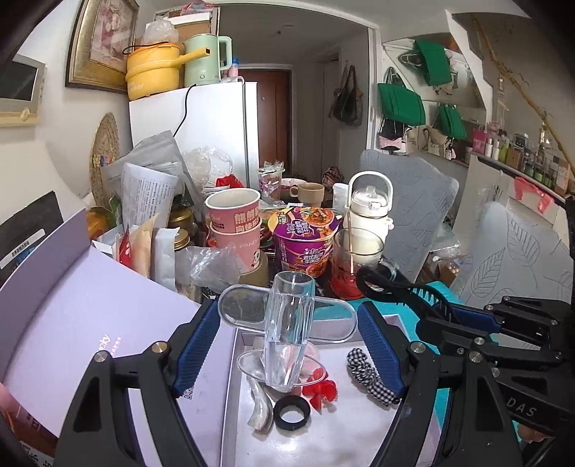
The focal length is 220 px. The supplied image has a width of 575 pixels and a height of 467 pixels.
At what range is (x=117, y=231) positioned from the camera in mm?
365

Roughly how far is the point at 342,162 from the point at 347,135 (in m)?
0.336

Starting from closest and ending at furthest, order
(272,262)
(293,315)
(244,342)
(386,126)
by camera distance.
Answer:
(293,315) → (244,342) → (272,262) → (386,126)

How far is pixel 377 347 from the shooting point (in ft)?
0.273

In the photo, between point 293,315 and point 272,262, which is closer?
point 293,315

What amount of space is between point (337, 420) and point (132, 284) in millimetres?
289

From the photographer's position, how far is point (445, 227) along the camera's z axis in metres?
1.444

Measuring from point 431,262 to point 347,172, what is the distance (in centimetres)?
127.2

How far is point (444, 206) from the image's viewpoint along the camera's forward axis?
0.506m

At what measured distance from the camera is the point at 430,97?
4.935ft

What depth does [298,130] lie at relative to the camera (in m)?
3.319

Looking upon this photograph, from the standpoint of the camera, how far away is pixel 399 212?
0.667 m

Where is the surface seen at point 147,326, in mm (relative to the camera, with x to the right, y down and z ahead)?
(-144, 87, 184)

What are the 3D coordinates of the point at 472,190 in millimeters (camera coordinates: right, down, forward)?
(1308, -364, 1101)

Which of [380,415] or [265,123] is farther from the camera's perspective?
[265,123]

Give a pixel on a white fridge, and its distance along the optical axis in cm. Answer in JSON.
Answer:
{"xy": [216, 126], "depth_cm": 71.5}

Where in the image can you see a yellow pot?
(153, 72)

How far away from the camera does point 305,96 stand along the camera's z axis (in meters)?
2.830

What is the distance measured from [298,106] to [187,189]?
11.315ft
